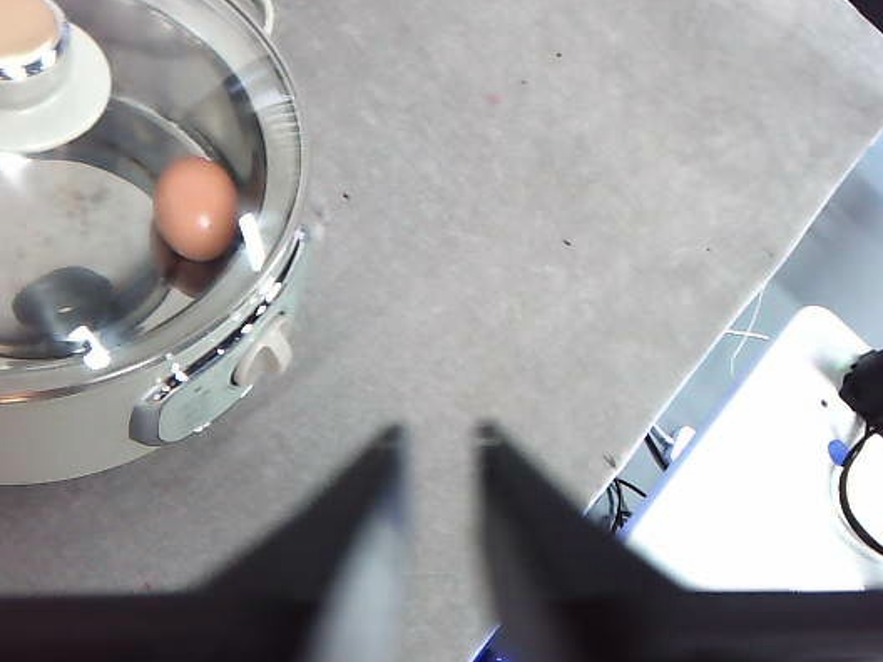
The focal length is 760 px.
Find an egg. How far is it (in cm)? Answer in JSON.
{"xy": [196, 198], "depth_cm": 38.3}
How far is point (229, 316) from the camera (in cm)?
31.4
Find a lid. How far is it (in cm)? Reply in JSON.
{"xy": [69, 61], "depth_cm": 28.7}
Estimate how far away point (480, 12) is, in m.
0.631
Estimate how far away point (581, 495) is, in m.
0.467
